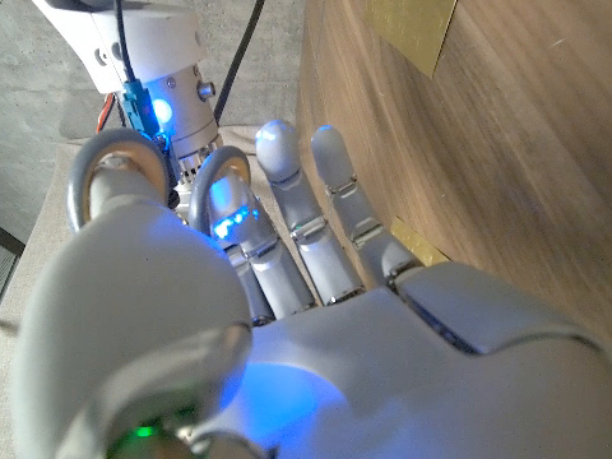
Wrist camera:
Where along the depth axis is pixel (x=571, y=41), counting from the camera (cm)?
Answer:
About 14.5 centimeters.
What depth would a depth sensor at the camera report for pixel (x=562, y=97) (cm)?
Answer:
It's about 14.9 centimeters away.
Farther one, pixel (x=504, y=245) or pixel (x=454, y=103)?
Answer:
Pixel (x=454, y=103) is the more distant one.
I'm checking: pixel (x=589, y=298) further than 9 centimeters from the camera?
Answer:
Yes.
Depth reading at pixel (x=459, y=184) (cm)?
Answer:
21.6 centimeters, roughly.
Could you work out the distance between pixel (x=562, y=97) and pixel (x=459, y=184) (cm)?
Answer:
I get 7.2 centimeters.
